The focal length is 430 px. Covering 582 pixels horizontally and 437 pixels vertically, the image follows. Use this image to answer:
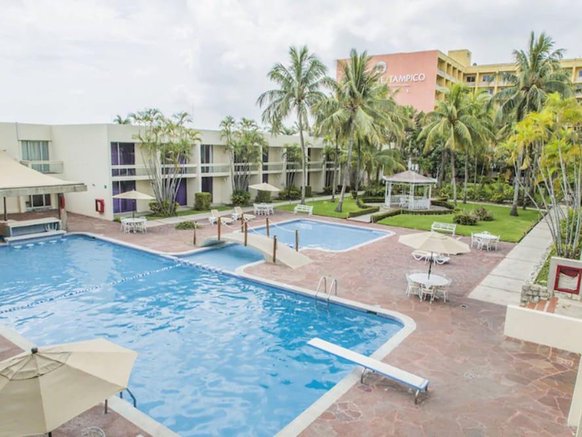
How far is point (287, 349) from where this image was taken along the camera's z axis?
1092cm

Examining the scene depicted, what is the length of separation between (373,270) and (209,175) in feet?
60.6

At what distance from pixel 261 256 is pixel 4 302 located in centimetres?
983

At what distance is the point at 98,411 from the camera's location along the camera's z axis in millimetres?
7645

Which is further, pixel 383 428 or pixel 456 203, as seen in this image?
pixel 456 203

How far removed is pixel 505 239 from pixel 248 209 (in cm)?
1739

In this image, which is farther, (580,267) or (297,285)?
(297,285)

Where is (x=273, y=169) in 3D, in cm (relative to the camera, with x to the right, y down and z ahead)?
(-158, -440, 3848)

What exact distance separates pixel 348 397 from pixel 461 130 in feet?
92.3

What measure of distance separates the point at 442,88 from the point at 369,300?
58692 millimetres

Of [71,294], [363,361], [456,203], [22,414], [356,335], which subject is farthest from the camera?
[456,203]

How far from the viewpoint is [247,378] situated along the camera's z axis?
952cm

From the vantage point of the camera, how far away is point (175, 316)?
41.5ft

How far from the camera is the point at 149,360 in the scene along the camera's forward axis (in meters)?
10.1

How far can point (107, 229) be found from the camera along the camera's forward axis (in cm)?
2398

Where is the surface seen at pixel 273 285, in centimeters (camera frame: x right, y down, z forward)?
(-62, 234, 1504)

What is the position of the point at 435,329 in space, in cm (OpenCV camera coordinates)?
(389, 299, 1159)

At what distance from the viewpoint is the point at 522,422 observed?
25.0 ft

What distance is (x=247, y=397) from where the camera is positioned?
8818mm

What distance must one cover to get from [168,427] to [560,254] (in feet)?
52.4

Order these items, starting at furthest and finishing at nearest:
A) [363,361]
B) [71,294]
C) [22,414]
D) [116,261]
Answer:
[116,261], [71,294], [363,361], [22,414]

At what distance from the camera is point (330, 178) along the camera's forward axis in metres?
46.1
